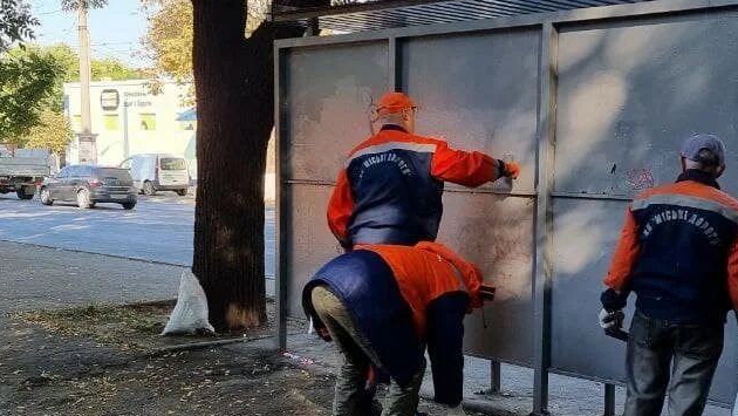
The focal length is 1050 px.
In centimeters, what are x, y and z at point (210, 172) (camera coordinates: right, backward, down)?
(-139, -964, -31)

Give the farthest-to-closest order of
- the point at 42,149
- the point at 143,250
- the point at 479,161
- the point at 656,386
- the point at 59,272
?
the point at 42,149 > the point at 143,250 > the point at 59,272 > the point at 479,161 > the point at 656,386

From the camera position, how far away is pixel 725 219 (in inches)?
176

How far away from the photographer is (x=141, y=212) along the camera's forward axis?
3244 centimetres

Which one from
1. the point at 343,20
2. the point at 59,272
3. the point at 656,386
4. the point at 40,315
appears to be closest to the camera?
the point at 656,386

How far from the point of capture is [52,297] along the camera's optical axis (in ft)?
40.9

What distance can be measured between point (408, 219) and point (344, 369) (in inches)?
34.9

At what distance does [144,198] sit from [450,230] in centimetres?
3537

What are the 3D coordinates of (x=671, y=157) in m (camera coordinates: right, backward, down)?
(1.66, -5.66, -0.28)

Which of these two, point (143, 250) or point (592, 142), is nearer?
point (592, 142)

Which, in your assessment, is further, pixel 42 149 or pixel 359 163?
pixel 42 149

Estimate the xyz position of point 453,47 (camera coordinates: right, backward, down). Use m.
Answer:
(0.57, -7.00, -1.07)

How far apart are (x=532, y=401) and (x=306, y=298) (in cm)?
212

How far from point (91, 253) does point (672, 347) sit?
1513 cm

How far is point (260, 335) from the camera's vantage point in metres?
9.50

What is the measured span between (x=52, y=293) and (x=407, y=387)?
841 centimetres

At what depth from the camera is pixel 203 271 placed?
32.0ft

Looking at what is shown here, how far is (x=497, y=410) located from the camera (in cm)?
666

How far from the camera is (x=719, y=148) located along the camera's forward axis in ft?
15.3

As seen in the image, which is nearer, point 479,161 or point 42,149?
point 479,161

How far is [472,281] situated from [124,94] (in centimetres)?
5287

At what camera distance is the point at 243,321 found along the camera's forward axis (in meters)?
9.67

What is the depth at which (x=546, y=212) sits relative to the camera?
20.7 ft
